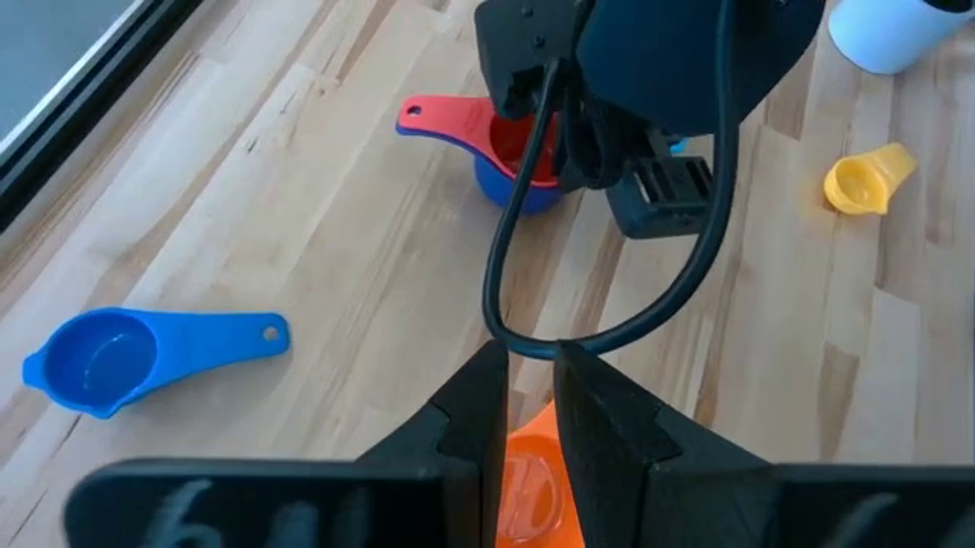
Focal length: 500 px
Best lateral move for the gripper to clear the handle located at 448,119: right.
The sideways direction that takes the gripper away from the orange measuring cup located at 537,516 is left.
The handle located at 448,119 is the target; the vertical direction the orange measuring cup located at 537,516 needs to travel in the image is up.
